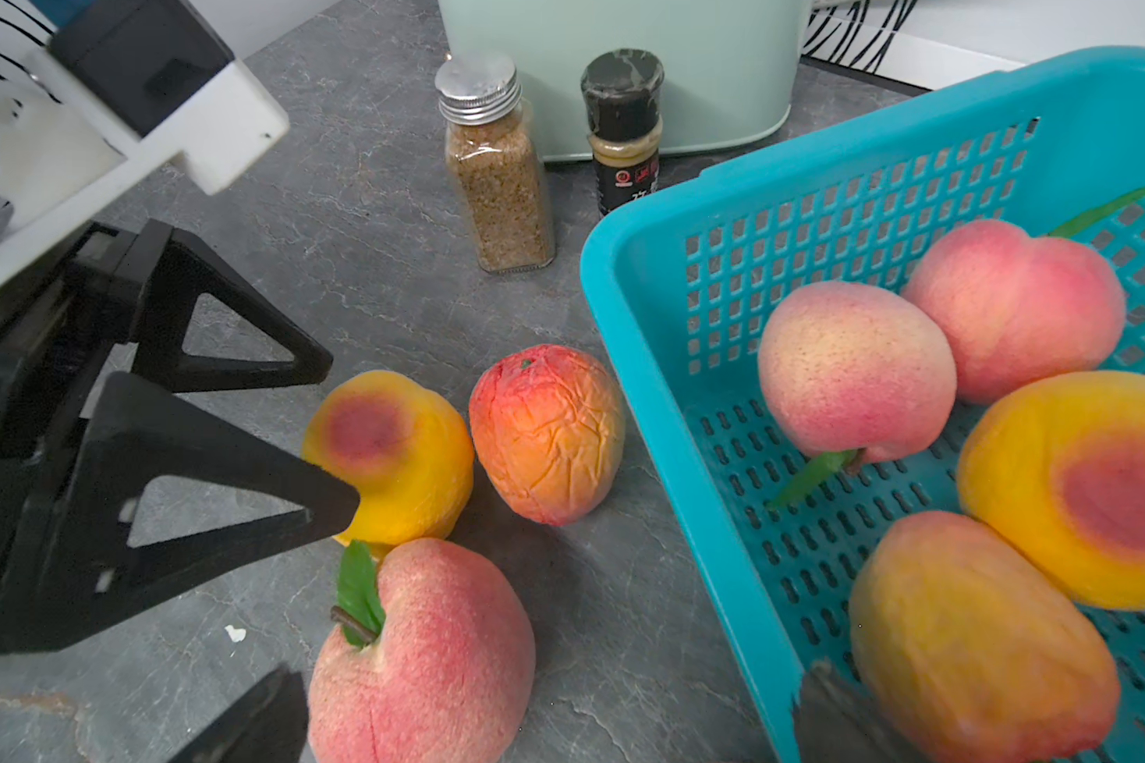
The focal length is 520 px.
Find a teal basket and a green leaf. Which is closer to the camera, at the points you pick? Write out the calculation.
Teal basket: at (1030, 143), depth ≈ 23.6 cm
Green leaf: at (827, 463), depth ≈ 21.2 cm
Compare the depths: 21.2 < 23.6
Closer to the camera: green leaf
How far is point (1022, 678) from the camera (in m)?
0.144
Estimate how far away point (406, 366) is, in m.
0.315
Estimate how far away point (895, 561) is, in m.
0.177
